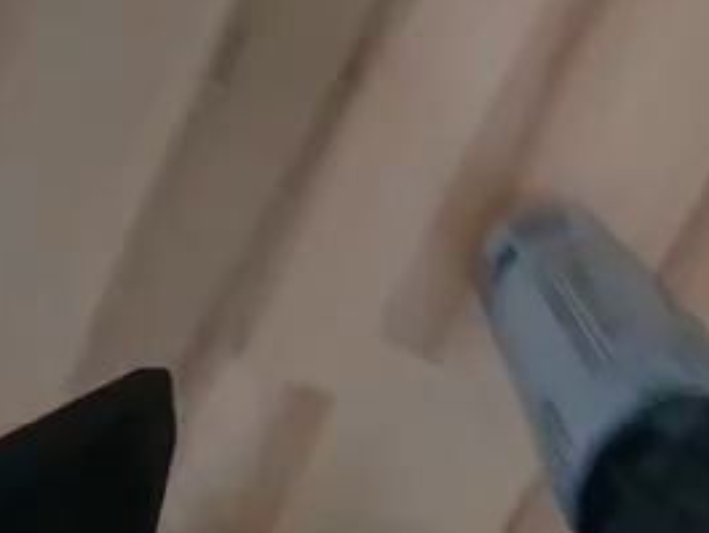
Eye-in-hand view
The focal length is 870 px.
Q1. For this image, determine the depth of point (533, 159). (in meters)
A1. ~0.323 meters.

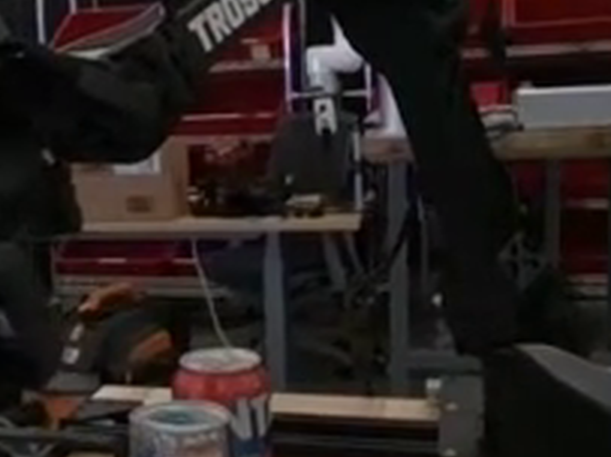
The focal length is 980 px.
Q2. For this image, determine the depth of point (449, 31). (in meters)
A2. ~0.635 meters.

